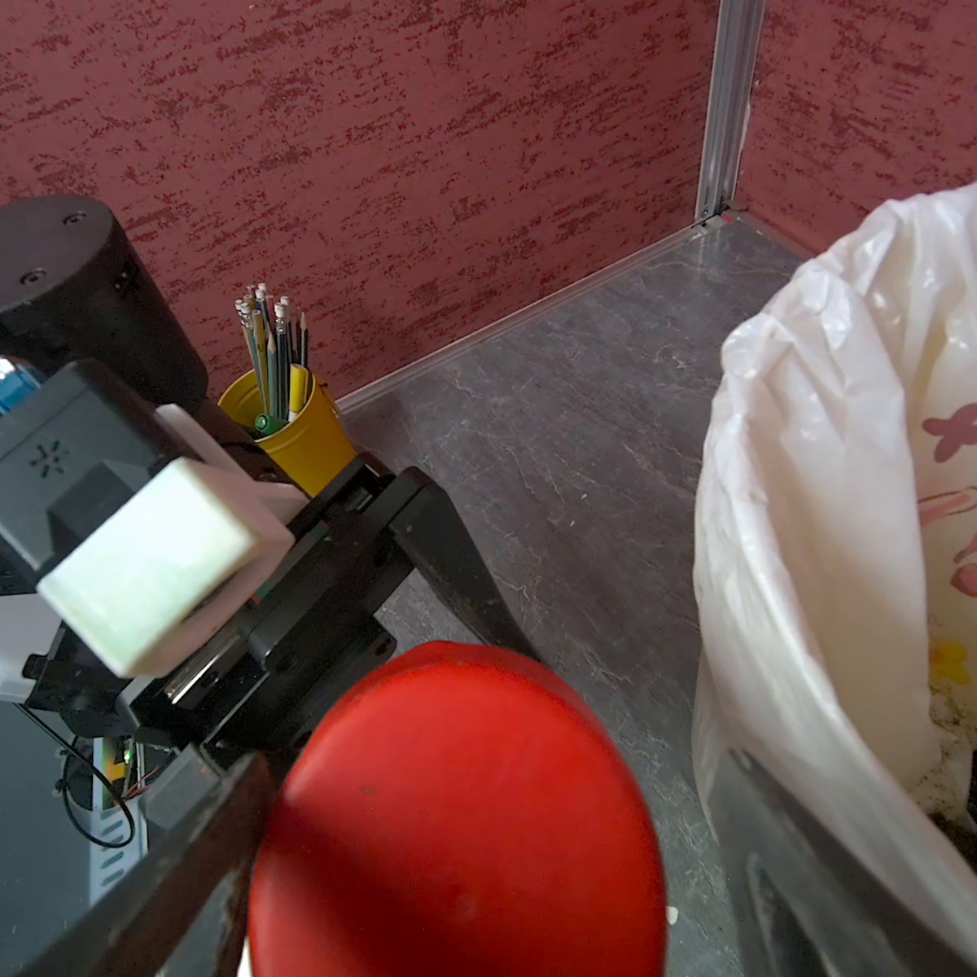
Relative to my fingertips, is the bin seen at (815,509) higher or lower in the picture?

Higher

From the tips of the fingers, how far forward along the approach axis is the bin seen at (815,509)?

0.096 m

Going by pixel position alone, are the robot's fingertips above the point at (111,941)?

Yes

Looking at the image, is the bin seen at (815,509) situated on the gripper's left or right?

Right

